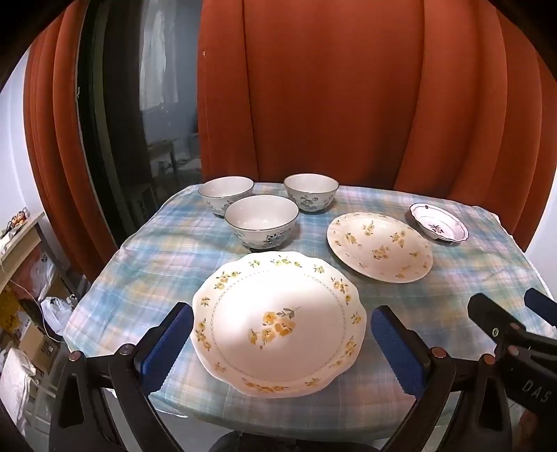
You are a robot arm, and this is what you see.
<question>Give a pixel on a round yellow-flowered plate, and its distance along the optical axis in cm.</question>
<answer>column 379, row 247, 37.2 centimetres</answer>
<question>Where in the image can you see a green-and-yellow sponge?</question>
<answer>not in the image</answer>
